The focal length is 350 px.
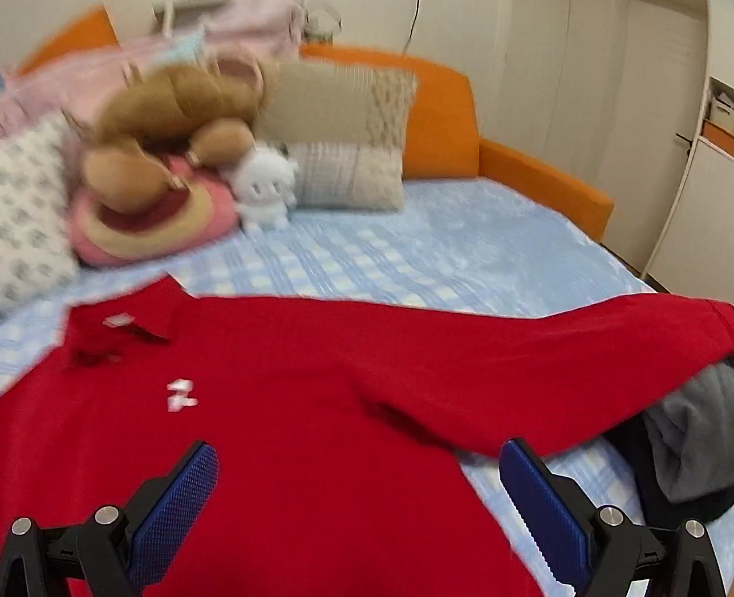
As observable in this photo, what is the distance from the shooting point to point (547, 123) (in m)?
1.613

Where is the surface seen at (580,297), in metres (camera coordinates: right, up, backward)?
(0.374, 0.014, -0.540)

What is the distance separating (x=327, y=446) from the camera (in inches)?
10.78

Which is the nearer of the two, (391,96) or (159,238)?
(159,238)

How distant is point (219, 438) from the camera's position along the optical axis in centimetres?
27.3

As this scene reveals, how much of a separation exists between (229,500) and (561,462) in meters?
0.318

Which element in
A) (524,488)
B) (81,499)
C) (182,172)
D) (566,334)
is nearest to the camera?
(524,488)

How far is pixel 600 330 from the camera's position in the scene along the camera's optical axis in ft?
1.075

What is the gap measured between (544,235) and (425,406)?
63.1 cm

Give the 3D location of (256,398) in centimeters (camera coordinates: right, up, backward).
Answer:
(-10.3, -9.1, -30.7)

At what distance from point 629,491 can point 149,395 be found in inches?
20.75

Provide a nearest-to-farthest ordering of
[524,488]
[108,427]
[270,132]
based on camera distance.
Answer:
[524,488], [108,427], [270,132]

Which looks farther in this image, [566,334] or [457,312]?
[457,312]

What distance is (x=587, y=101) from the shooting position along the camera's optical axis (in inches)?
64.13

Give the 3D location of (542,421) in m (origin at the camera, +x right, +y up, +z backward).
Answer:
(0.166, -0.110, -0.287)

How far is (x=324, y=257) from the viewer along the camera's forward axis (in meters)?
0.586

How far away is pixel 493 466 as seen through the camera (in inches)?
11.24

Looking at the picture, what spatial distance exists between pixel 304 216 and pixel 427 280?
32.8 centimetres

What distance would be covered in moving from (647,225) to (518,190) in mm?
1527

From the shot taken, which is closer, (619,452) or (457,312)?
(619,452)

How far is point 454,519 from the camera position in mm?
228

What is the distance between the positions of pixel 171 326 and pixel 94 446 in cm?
17.5

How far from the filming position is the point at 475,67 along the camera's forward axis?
1.206 m
